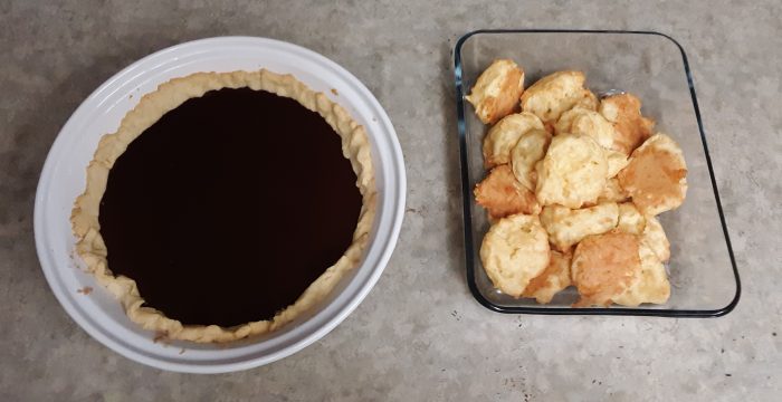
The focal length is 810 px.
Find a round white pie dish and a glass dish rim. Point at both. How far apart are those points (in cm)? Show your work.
Round white pie dish: at (108, 117), depth ≈ 66.0 cm
Glass dish rim: at (469, 199), depth ≈ 62.7 cm
Offset in the image plane ≈ 30.0 cm
Depth offset = 66.0 - 62.7 = 3.3 cm
Distance = √(offset in the image plane² + depth offset²) = √(30.0² + 3.3²) = 30.2 cm
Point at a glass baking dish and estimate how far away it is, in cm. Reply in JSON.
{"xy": [664, 105], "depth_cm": 67.6}
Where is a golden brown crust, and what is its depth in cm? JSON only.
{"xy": [151, 116], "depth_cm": 67.0}
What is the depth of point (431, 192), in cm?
67.7
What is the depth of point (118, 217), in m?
0.632
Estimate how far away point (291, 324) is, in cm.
59.9
